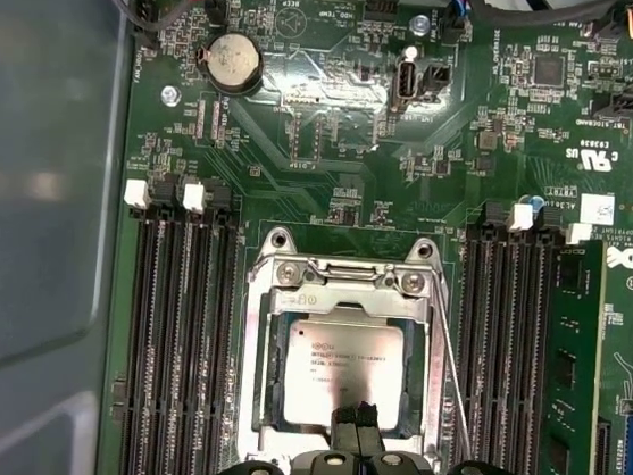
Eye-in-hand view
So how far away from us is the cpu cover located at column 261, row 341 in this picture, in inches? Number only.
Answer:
6.7
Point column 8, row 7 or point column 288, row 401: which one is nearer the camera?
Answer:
point column 8, row 7
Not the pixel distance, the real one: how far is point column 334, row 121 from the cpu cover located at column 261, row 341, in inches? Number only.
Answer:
3.5
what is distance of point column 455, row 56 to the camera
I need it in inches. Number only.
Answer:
6.9
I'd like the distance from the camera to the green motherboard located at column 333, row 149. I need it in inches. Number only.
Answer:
6.8
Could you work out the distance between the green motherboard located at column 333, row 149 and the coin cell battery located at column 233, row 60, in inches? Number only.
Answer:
2.0
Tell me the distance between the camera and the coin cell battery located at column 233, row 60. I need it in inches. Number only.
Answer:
6.6
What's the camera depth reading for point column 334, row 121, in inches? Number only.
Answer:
6.9
